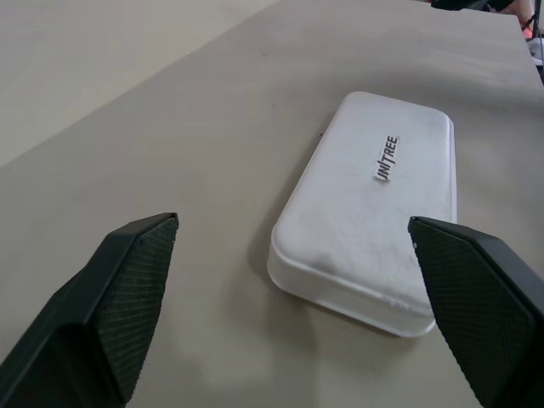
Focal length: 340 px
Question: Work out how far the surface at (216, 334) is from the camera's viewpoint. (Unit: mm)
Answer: 140mm.

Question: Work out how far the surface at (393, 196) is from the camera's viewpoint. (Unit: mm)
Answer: 180mm.

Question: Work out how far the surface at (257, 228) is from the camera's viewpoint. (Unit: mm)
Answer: 186mm.

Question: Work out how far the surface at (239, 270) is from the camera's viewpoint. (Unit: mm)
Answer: 165mm.

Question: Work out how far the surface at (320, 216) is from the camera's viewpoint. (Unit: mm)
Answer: 165mm.

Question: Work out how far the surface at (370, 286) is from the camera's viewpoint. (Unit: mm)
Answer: 137mm.

